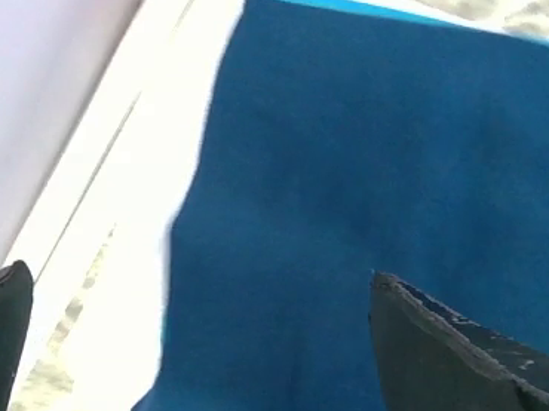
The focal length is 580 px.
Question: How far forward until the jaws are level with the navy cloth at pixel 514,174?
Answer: ~0.057 m

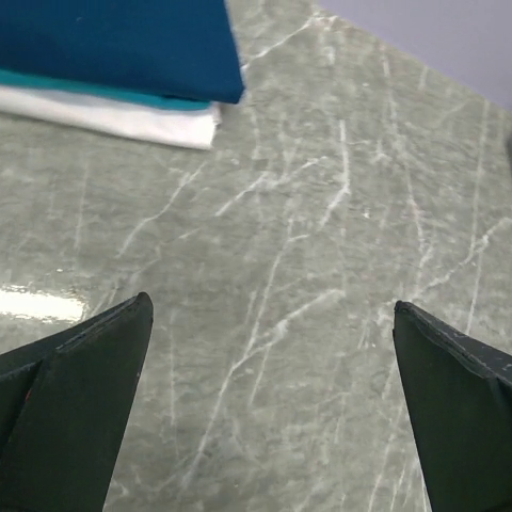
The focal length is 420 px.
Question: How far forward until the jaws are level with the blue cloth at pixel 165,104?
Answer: ~0.275 m

